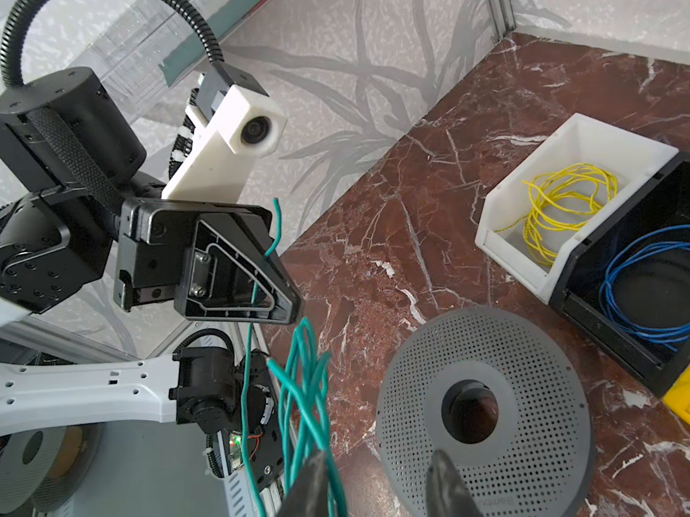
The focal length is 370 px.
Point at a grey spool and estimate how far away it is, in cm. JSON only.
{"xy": [525, 472], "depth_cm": 30.2}
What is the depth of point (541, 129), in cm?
56.1
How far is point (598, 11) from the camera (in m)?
0.590
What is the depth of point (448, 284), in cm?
50.9
